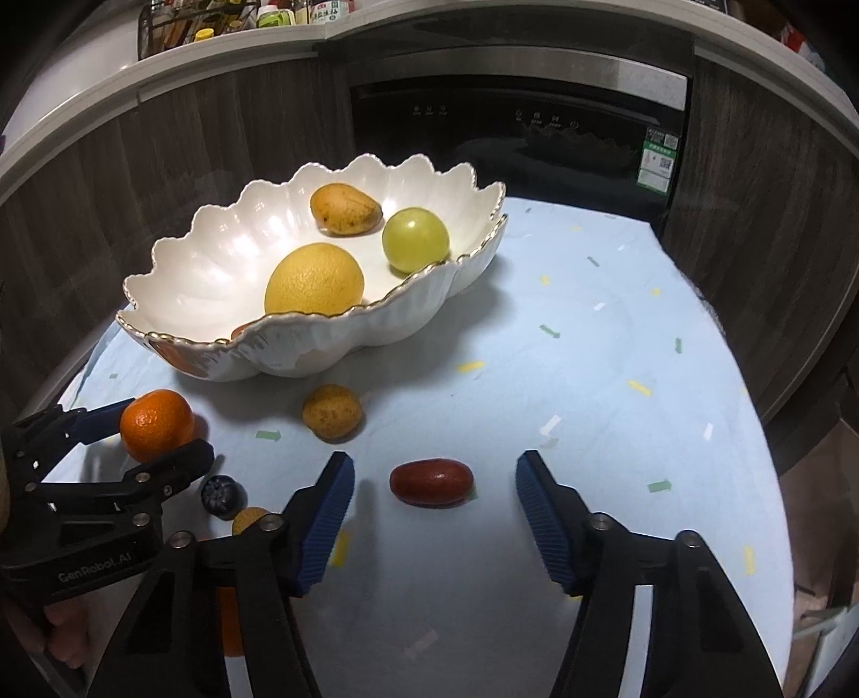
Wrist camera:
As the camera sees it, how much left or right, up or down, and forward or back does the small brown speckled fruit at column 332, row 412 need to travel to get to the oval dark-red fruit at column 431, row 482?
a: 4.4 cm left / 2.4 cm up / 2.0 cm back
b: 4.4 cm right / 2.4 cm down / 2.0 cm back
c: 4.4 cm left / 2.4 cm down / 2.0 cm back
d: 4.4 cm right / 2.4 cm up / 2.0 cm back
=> b: 4.4 cm right / 2.4 cm down / 2.0 cm back
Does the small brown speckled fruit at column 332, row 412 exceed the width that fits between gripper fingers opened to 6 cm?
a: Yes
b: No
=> b: No
